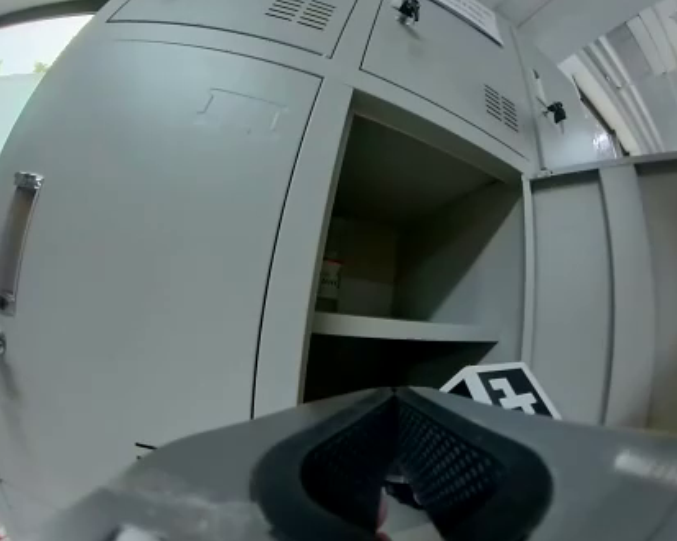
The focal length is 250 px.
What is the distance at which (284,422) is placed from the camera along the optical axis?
8.2 centimetres

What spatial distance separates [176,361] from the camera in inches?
5.89

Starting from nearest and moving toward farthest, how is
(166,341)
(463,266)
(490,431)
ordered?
1. (490,431)
2. (166,341)
3. (463,266)

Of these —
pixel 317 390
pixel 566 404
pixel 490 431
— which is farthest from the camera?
pixel 317 390

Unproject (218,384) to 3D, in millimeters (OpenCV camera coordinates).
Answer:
(-81, 75, 155)

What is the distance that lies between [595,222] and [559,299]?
0.101 metres

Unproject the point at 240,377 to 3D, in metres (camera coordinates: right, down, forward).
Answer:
(-0.067, 0.072, 0.159)

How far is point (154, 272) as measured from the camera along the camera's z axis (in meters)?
0.152

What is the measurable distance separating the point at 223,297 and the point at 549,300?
32.5 cm

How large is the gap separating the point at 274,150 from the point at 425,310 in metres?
0.407

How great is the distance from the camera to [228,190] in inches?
6.62

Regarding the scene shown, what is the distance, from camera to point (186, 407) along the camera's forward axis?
148 millimetres

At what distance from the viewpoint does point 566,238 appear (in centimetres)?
21.3

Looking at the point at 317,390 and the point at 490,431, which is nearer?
the point at 490,431

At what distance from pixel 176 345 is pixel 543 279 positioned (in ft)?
1.177

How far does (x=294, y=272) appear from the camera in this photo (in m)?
0.175

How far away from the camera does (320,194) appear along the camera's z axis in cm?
18.5

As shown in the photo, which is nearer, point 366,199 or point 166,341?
point 166,341

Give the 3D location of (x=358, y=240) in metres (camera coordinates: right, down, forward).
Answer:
(0.048, -0.075, 0.606)

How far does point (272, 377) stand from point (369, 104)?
0.833 feet

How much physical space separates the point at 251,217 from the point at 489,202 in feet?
1.144

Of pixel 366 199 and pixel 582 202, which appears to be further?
pixel 366 199

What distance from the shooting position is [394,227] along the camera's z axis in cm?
62.6
